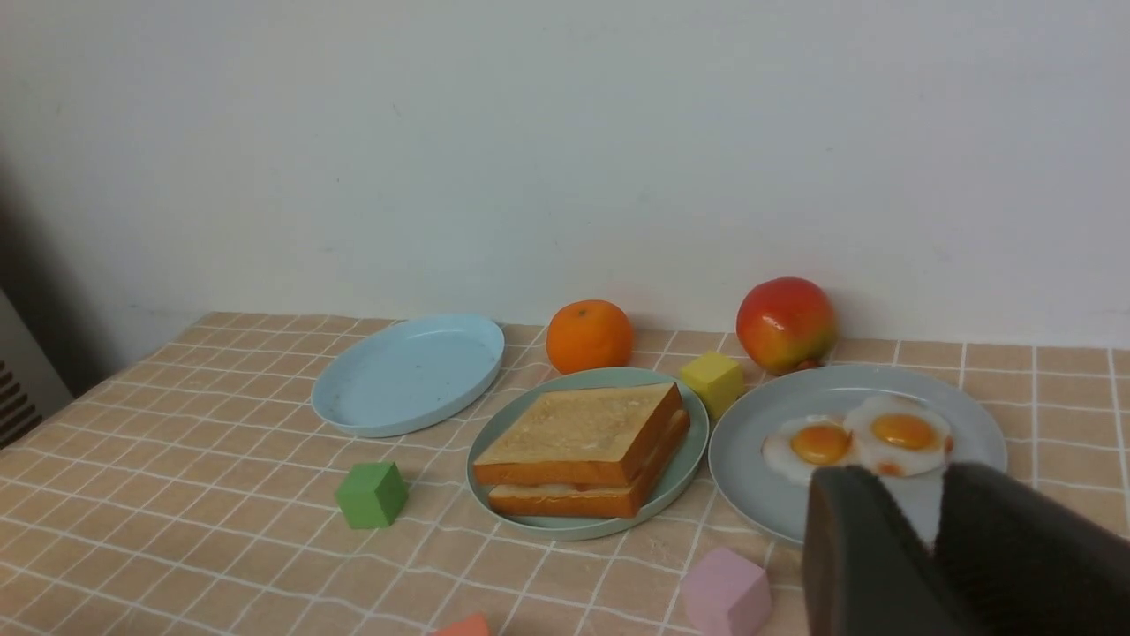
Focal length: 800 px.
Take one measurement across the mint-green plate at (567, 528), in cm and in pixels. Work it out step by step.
Actual size ≈ 18.5 cm
Edge pixels: (473, 493), (707, 415)
Apparent size = √((707 - 473)² + (493 - 415)²) = 247 px
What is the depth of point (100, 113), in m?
0.897
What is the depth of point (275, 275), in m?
0.933
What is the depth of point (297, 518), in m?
0.634
